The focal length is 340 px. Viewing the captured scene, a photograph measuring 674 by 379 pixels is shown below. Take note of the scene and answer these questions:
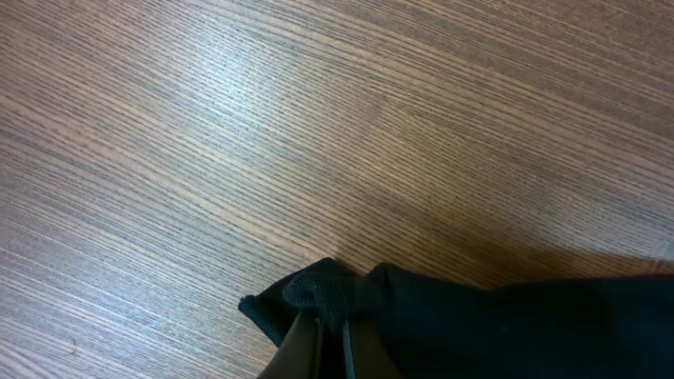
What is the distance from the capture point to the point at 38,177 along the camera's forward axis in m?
0.187

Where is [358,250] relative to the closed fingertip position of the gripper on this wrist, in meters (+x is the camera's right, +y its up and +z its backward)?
(0.012, 0.002, -0.086)

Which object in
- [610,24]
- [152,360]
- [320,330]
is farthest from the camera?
[152,360]

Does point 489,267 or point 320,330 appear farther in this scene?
point 489,267

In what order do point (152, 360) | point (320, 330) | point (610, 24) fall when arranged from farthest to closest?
point (152, 360), point (610, 24), point (320, 330)

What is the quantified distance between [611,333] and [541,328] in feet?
0.115

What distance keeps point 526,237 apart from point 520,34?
10.3 centimetres

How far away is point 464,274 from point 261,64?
0.152m

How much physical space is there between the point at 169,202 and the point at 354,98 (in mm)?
114

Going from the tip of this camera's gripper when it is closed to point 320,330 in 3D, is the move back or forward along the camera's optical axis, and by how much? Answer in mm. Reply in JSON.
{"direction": "back", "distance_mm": 22}

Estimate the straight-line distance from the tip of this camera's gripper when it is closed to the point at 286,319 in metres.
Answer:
0.094

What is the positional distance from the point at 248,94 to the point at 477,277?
15.4 cm

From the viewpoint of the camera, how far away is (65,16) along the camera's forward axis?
0.180 m

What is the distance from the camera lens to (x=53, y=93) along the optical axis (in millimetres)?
183

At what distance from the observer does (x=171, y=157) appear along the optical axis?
18.2cm

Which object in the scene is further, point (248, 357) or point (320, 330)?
point (248, 357)

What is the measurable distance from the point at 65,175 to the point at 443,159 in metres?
0.204

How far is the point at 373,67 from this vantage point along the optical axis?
6.87 inches

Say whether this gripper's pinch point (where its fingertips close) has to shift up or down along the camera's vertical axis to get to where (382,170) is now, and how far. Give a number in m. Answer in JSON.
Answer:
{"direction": "up", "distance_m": 0.044}

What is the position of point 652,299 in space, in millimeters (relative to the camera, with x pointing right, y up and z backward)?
(159, -55, -171)

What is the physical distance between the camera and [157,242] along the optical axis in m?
0.186

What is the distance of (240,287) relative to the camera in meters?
0.185

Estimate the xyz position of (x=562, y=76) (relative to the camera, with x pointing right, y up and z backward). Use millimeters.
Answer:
(113, 58, -170)

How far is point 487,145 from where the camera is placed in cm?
17.4

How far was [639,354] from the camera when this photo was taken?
0.172m

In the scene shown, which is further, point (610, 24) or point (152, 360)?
point (152, 360)

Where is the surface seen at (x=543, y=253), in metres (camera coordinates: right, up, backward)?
(0.107, -0.032, -0.176)
